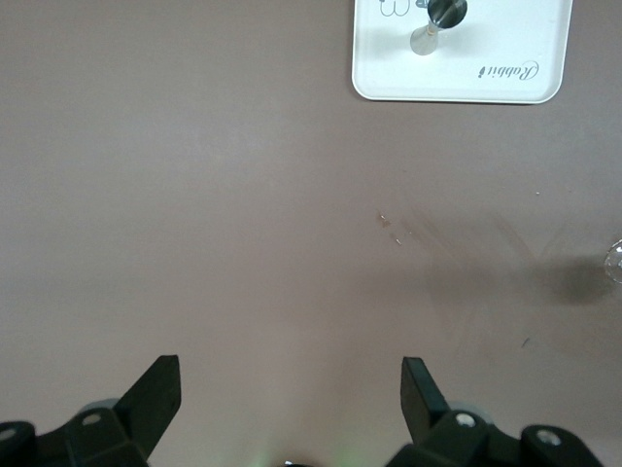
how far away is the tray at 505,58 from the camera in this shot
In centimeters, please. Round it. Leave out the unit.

56

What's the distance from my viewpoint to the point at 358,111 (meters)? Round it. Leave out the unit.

0.58

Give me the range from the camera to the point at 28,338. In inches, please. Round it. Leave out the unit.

26

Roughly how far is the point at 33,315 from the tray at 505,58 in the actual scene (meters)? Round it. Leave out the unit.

0.88

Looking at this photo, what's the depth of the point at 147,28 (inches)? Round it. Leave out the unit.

22

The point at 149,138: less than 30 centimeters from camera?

no

